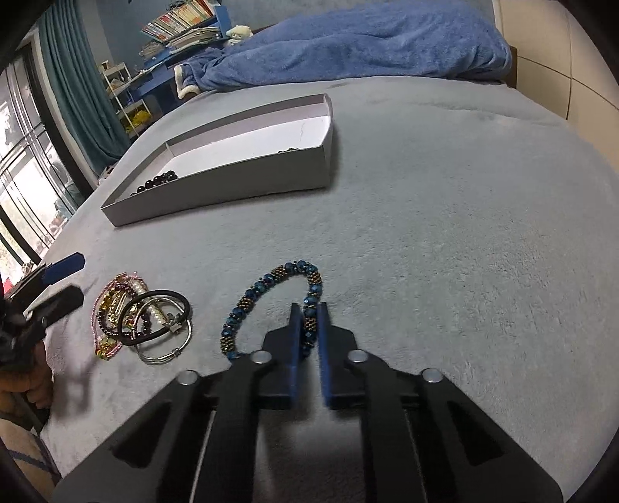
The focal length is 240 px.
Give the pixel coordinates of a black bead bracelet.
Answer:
(156, 181)

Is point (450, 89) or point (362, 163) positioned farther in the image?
point (450, 89)

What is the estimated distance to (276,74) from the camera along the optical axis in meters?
0.730

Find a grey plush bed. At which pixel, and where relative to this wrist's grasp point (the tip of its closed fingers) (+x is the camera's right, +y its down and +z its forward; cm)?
(444, 201), offset (10.2, -7.5, 2.4)

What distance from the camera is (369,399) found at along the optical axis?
2.30 inches

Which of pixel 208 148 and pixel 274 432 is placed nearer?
pixel 274 432

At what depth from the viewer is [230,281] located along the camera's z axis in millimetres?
145

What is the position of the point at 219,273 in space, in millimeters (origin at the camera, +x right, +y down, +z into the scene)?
(-58, 13, 152)

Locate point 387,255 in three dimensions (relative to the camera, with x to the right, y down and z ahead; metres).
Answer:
(0.048, 0.001, 0.134)

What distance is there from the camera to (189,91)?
77.4 centimetres

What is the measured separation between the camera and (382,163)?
200mm

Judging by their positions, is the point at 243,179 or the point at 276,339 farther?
the point at 243,179

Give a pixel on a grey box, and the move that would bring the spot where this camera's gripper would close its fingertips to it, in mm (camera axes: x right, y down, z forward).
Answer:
[247,170], offset (-48, -103, 48)

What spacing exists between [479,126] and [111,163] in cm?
224.1

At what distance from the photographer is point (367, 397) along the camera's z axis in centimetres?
6.0

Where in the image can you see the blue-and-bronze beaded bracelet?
[267,286]

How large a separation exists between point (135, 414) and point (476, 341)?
140 mm

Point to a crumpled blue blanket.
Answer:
(348, 42)

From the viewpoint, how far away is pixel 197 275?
15.5cm

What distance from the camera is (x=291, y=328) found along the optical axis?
3.75 inches

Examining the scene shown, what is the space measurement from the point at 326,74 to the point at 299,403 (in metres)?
0.938

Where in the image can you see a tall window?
(23, 170)

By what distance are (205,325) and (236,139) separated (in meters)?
0.290
